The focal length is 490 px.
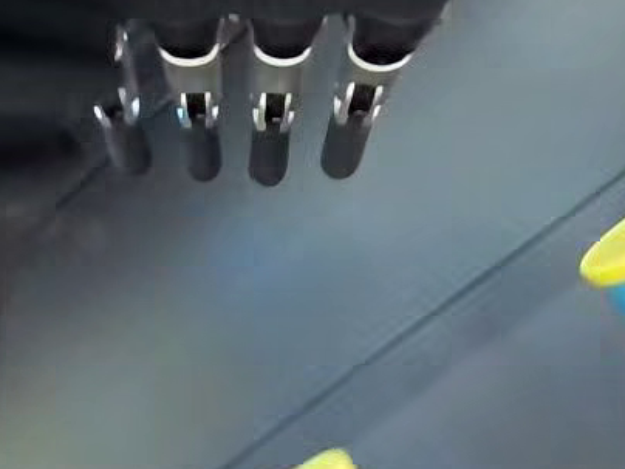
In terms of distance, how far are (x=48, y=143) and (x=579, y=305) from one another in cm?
39.7

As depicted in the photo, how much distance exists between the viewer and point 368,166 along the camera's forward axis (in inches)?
16.04

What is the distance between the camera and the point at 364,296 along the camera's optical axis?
39.6cm

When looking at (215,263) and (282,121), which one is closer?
(282,121)

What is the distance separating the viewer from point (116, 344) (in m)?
0.404

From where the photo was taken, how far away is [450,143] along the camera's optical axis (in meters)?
0.404

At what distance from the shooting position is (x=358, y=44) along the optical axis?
0.117 metres

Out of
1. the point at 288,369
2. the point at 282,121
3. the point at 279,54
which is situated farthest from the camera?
the point at 288,369

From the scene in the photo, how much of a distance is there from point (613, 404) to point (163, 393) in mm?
333

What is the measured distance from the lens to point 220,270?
407mm

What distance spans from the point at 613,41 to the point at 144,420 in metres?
0.463

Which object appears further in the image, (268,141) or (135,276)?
(135,276)

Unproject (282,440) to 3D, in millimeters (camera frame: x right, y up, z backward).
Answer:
(-24, -166, -385)

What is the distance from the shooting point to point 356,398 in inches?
15.23

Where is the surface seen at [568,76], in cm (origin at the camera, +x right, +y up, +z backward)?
(18.3, 11.4, -40.2)

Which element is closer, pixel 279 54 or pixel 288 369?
pixel 279 54

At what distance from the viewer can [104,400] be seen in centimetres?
39.8

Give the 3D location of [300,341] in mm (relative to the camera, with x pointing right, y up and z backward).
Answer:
(-10, -87, -395)

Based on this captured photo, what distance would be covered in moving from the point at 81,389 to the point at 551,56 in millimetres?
462

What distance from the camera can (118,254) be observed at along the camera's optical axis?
41.5cm

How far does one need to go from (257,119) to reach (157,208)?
0.292 metres

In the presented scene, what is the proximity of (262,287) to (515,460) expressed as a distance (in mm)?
224

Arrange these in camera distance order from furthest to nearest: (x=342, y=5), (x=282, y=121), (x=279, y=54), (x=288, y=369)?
1. (x=288, y=369)
2. (x=282, y=121)
3. (x=279, y=54)
4. (x=342, y=5)
